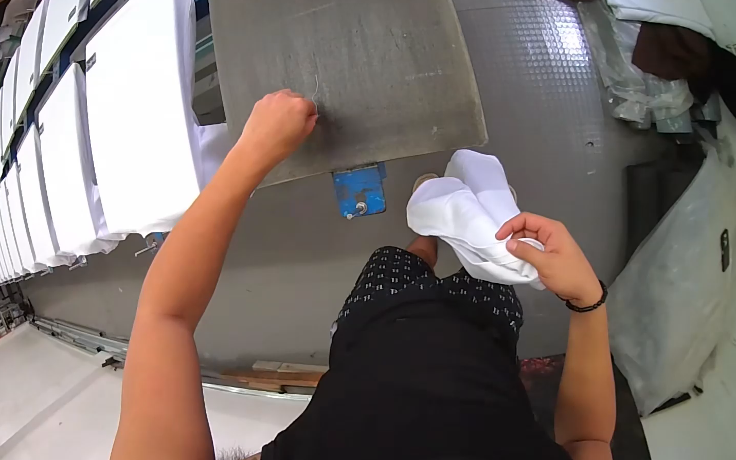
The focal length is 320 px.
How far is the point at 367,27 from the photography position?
0.397m

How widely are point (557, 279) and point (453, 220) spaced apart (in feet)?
0.895

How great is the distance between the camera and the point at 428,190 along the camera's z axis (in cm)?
66.7

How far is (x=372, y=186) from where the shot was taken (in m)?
0.473

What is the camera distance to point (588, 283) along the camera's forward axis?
0.954ft

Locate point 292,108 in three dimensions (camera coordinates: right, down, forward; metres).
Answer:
(-0.089, -0.147, 0.354)

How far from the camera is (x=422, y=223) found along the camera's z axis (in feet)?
2.164

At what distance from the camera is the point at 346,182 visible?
47.9 centimetres

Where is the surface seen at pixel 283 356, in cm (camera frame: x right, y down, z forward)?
(-47.1, 71.1, 163.1)

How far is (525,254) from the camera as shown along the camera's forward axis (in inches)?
12.68

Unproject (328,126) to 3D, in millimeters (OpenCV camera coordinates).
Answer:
(-57, -153, 450)

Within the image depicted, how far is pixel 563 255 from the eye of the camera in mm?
302

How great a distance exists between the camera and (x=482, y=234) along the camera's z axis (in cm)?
45.8
